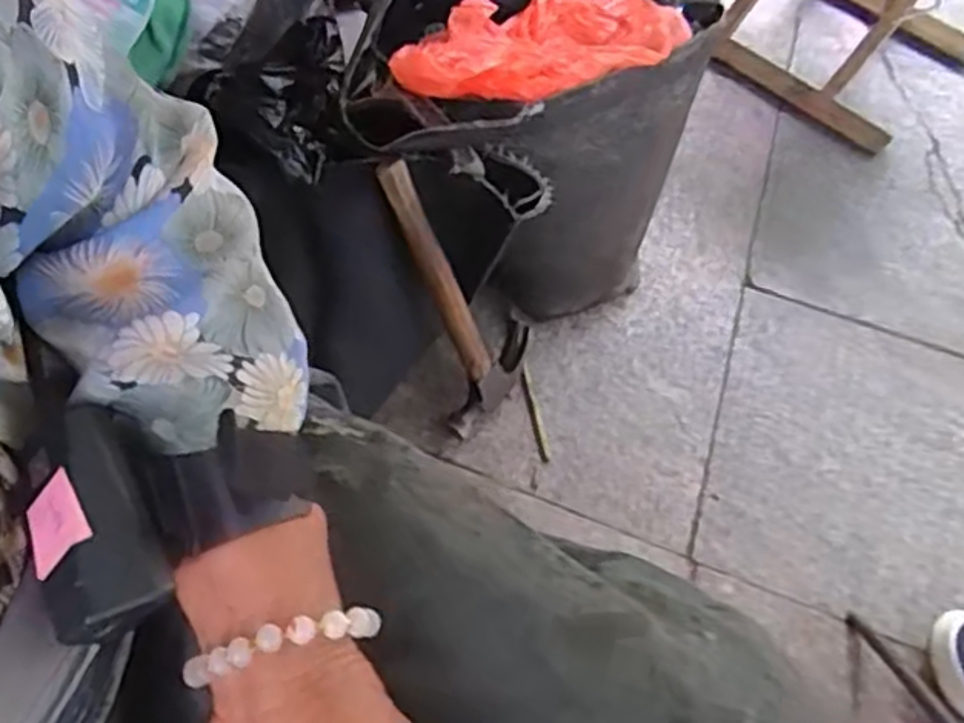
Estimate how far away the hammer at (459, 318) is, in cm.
73.5
